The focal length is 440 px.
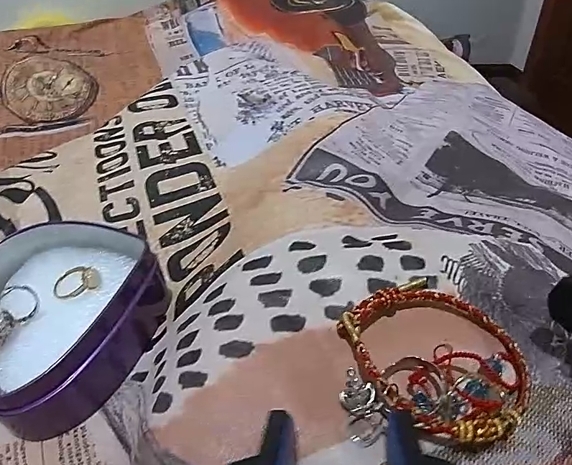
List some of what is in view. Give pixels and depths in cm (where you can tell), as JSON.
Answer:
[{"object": "silver ring", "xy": [11, 310]}, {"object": "heart-shaped tin", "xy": [65, 321], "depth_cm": 17.3}, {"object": "bedspread", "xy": [485, 174], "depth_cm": 27.2}, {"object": "gold ring", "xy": [77, 281]}, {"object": "silver charm", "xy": [359, 403], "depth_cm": 12.4}]

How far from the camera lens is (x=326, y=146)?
24.7 centimetres

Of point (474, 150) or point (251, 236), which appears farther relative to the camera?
point (474, 150)

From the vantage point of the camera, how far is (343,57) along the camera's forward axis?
56.0 cm

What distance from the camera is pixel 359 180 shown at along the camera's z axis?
0.22 meters

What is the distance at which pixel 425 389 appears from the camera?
0.406 feet

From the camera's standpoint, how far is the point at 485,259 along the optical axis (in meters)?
0.17

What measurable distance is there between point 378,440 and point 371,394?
1.6cm

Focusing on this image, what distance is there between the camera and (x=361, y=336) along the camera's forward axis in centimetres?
14.4

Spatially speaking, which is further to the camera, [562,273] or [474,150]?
[474,150]

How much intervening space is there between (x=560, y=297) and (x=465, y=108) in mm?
266

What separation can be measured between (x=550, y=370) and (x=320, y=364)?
0.08m

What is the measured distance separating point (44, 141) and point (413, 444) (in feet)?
1.58

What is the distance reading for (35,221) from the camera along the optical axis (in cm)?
23.9

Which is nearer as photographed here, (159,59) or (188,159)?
(188,159)

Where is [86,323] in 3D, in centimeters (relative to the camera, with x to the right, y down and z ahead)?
(-8.5, 3.5, 17.0)

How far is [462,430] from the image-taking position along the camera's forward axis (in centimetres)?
11.0

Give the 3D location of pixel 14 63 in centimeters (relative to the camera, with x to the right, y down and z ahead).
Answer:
(-35.4, -23.4, 46.7)
